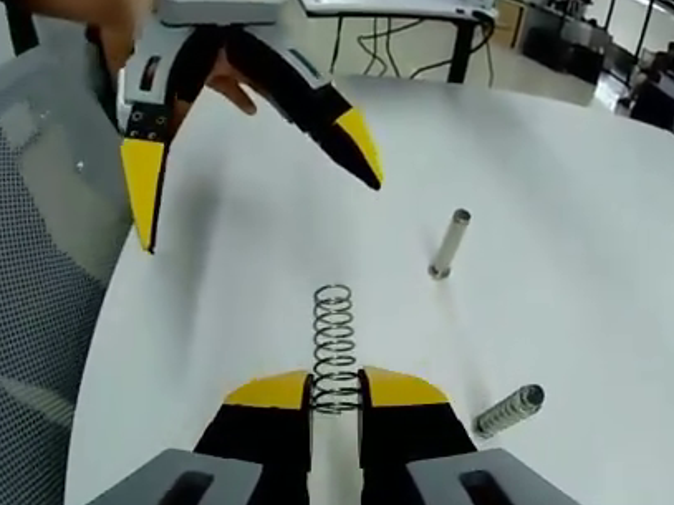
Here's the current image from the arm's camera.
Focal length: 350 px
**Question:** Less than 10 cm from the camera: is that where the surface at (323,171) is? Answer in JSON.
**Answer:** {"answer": false}

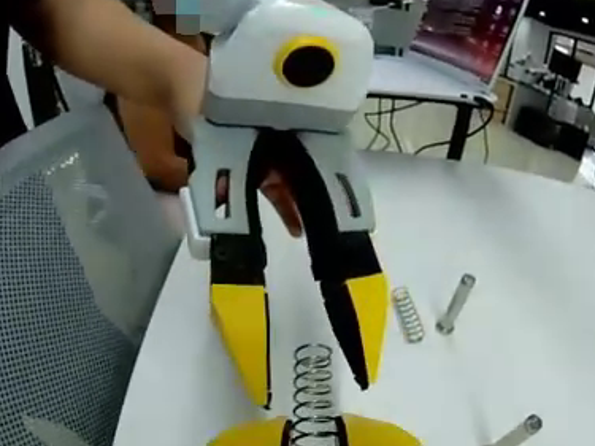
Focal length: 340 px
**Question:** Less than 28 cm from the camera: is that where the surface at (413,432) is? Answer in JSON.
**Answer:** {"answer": true}

